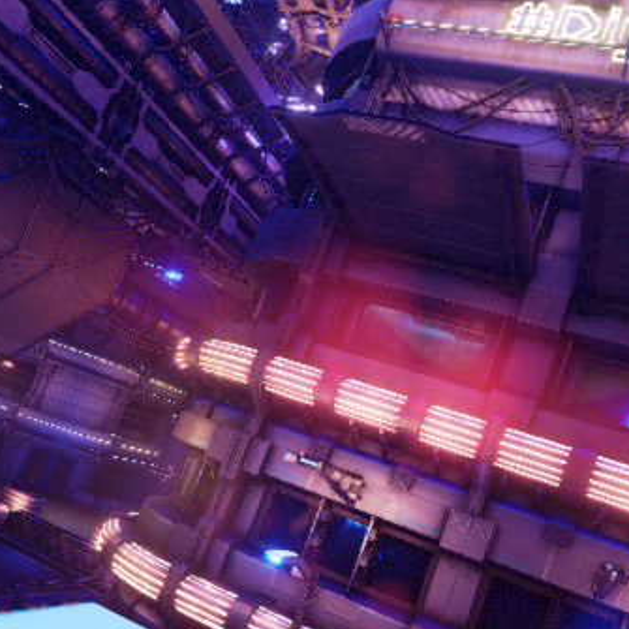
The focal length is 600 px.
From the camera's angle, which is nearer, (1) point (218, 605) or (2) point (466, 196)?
(2) point (466, 196)

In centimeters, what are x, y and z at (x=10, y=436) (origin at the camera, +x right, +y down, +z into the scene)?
(-1822, 782, 3942)

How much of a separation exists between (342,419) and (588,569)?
5.47m

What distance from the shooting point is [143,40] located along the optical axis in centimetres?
2053

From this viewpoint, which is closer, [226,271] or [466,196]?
[466,196]

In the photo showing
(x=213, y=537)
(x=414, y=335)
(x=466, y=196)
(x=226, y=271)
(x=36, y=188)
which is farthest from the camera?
(x=226, y=271)

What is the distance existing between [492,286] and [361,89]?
6.54 meters

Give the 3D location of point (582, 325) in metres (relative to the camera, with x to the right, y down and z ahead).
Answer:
(5.27, 0.23, 11.20)

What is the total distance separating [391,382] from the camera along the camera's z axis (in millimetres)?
12337

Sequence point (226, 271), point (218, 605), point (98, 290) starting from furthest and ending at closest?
point (98, 290)
point (226, 271)
point (218, 605)

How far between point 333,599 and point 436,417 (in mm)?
4134

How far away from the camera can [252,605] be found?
10911 millimetres

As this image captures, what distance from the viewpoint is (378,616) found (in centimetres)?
1068

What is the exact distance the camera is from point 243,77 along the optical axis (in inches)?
850

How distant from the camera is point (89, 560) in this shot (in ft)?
85.3

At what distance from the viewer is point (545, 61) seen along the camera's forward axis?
12465 mm

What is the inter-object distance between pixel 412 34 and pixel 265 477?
400 inches

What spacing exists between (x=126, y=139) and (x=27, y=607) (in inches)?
617

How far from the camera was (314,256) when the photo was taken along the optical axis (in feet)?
45.5

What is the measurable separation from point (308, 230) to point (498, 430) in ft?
21.3

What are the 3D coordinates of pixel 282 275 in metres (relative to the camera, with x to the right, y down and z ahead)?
(-0.64, -0.81, 14.53)

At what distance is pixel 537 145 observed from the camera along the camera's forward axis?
13.0 metres

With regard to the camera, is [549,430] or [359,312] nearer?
[549,430]
